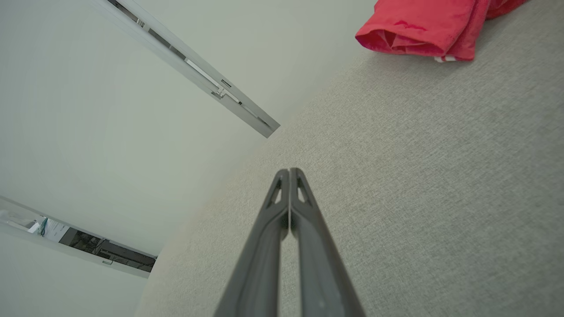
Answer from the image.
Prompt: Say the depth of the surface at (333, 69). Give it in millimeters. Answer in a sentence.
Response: From where the picture was taken, the surface at (333, 69) is about 719 millimeters away.

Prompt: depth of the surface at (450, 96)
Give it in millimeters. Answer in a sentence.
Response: Seen from the camera, the surface at (450, 96) lies at a depth of 198 millimeters.

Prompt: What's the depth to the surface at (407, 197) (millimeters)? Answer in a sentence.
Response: The camera sees the surface at (407, 197) at a depth of 179 millimeters.

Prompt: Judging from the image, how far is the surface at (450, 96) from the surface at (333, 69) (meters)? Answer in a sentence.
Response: A straight line from the surface at (450, 96) to the surface at (333, 69) would be 0.571 meters long.

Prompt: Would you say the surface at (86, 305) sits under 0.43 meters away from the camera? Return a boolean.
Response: False

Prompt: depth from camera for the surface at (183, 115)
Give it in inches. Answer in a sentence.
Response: Looking through the camera, the surface at (183, 115) is about 30.4 inches away.

